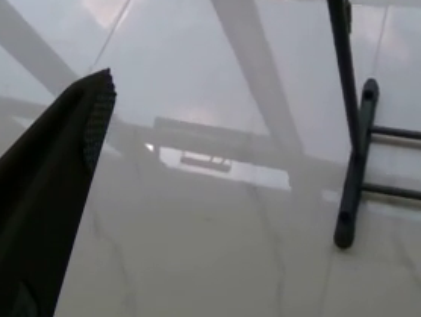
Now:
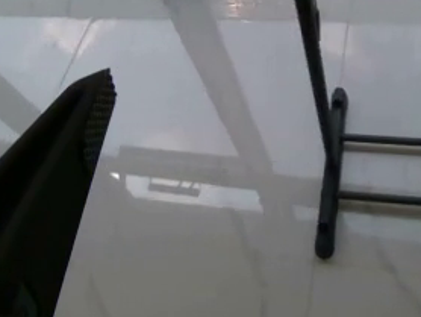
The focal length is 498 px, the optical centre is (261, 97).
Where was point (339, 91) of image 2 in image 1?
[371, 82]
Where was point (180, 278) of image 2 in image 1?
[202, 254]
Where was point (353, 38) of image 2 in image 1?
[391, 29]
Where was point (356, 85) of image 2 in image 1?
[390, 76]
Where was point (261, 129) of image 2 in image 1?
[290, 115]
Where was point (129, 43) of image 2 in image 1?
[167, 20]
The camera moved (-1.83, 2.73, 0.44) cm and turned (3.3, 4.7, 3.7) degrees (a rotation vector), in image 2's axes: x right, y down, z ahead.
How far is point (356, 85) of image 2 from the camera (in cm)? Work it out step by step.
In image 1: (390, 76)
Lens distortion: small
Corrected for the turn = (390, 76) rotated by (-3.3, -4.7, -3.7) degrees = (346, 98)
Disparity in y = 98 - 85 = 13 px
Pixels from centre = 98 - 97 = 1 px
Depth = (focal length * move down - pixels from centre * move ahead) / disparity = (498 * 2.73 - 1 * 0.44) / 13 = (1359.54 - 0.44) / 13 = 1359.1 / 13 = 104.5 cm
